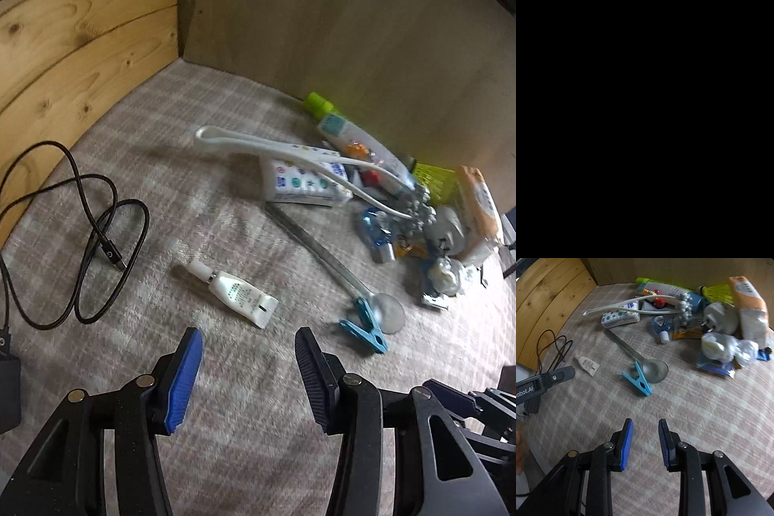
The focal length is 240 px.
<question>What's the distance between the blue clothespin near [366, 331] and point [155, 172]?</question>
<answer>23.1 cm</answer>
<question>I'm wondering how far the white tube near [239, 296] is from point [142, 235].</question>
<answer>8.5 cm</answer>
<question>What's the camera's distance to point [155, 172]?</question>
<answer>19.3 cm</answer>
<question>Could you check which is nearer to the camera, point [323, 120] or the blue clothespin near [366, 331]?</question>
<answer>the blue clothespin near [366, 331]</answer>
